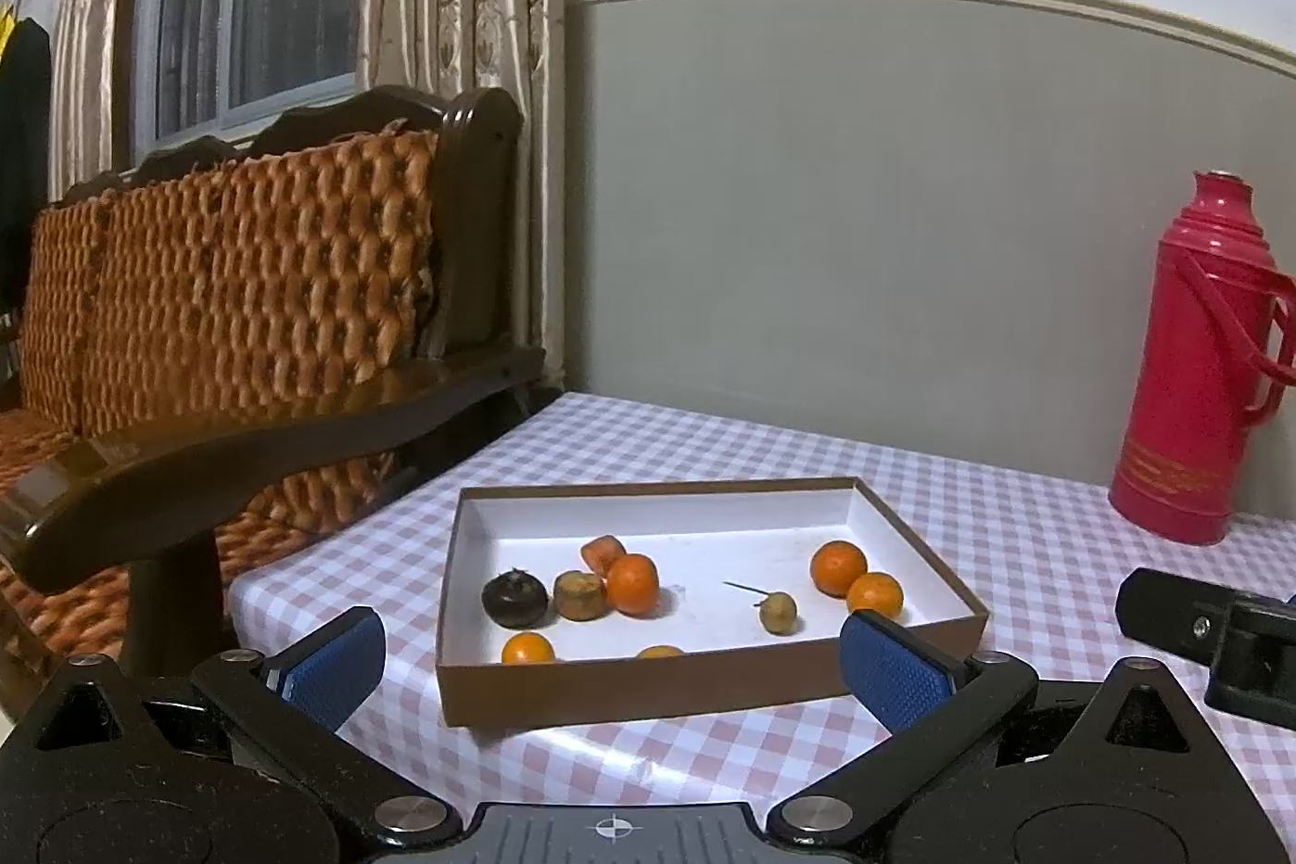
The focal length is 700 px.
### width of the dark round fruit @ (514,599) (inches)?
1.6 inches

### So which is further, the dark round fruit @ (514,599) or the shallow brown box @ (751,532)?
The shallow brown box

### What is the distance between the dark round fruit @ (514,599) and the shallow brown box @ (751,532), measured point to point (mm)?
220 millimeters

